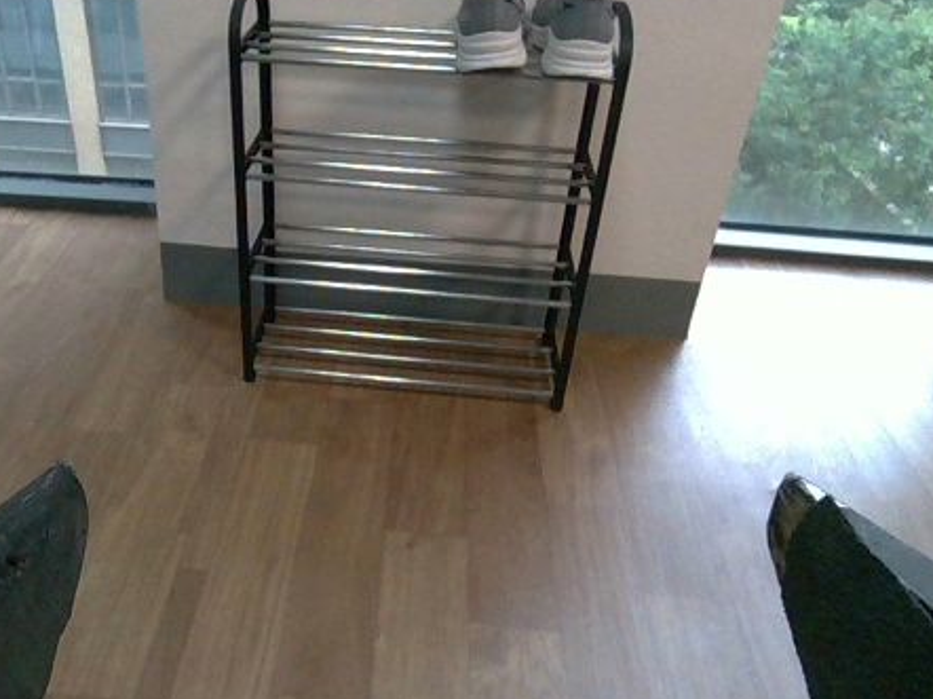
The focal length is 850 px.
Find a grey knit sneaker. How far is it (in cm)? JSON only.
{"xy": [488, 32], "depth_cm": 97.7}
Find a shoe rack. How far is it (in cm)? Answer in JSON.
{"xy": [395, 332], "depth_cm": 133.7}
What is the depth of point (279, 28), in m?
1.12
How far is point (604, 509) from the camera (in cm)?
98.7
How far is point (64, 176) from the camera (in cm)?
183.8
